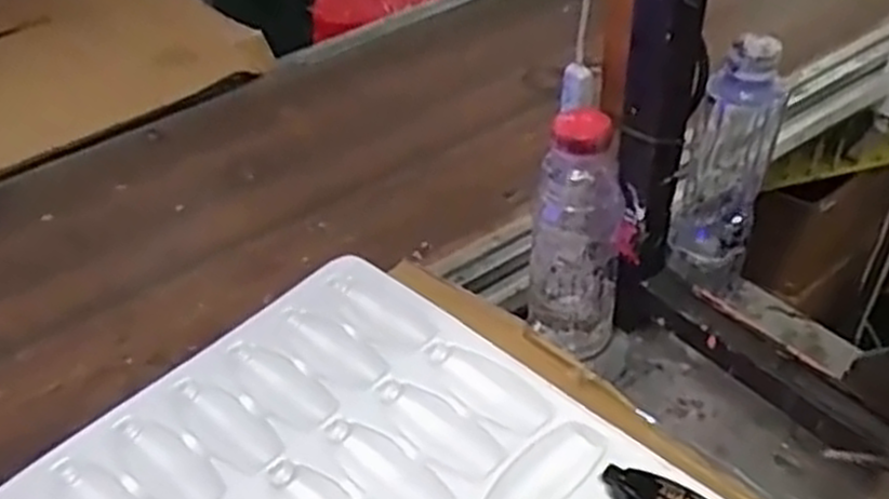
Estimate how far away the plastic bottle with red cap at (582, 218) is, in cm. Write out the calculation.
Edges: (592, 106), (566, 351)
Physical size ≈ 18.0 cm
Size in the image = √((592 - 566)² + (351 - 106)²) = 246 px
Focal length ≈ 870 px
Distance from the camera = focal length × physical size / size in the image = 870 × 18.0 / 246 = 63.7 cm
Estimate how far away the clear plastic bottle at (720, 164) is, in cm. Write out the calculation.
Edges: (762, 36), (694, 287)
Physical size ≈ 18.5 cm
Size in the image = √((762 - 694)² + (287 - 36)²) = 260 px
Distance from the camera = focal length × physical size / size in the image = 870 × 18.5 / 260 = 61.9 cm
